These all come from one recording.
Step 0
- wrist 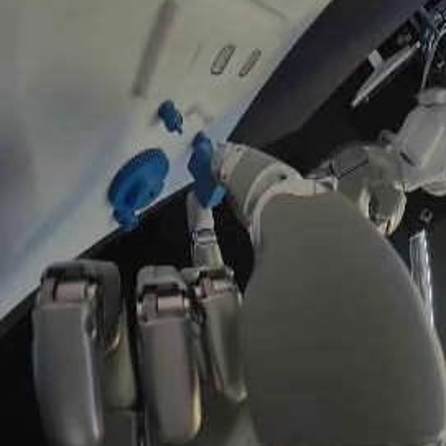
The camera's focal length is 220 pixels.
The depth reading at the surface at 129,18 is 0.082 metres.
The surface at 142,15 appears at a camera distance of 0.085 metres.
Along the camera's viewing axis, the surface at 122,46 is 0.092 metres out.
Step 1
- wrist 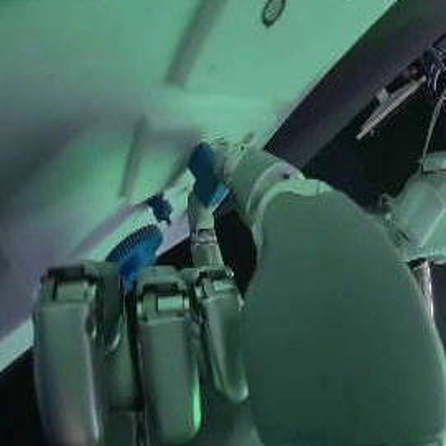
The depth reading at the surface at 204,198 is 0.134 metres.
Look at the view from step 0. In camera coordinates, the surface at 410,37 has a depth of 0.904 metres.
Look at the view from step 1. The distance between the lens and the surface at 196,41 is 0.073 metres.
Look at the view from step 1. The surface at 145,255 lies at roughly 0.197 metres from the camera.
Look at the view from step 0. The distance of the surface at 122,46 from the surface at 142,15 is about 0.015 metres.
